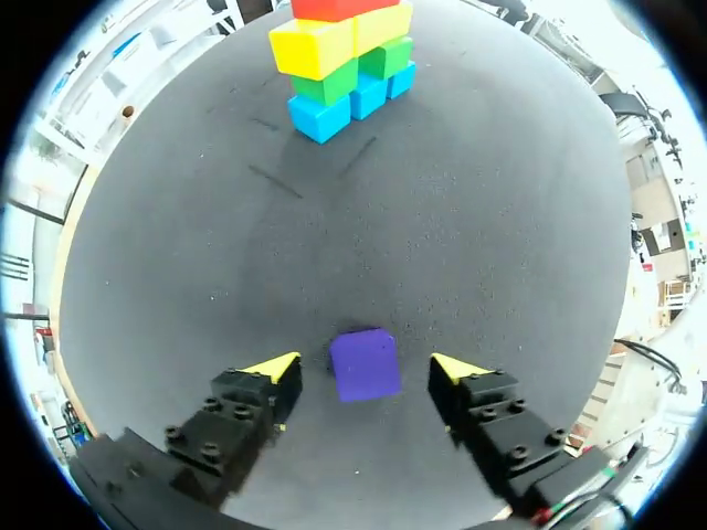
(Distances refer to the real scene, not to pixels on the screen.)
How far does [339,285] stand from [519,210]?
14.5cm

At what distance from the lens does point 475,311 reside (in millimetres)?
136

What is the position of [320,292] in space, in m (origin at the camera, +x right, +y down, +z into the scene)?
(-0.025, 0.013, 0.134)

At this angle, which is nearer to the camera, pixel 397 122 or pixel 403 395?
pixel 403 395

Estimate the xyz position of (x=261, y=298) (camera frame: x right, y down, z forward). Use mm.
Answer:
(-63, 18, 132)

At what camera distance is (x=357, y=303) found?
0.13 metres

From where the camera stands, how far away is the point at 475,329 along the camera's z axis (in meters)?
0.13

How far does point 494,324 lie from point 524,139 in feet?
0.57

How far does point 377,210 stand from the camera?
0.462ft

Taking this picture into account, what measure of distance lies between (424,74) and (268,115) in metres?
0.15

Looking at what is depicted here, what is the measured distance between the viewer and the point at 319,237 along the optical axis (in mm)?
138

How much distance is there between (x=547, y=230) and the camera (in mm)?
146

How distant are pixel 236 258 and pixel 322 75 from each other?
0.389ft

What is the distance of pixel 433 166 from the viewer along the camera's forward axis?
0.480 ft

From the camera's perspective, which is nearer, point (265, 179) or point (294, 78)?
point (294, 78)

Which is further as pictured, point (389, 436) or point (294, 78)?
point (389, 436)

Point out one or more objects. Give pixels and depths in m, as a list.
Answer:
- purple cube (363, 362): 0.101 m

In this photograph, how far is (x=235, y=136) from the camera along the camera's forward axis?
0.476 ft
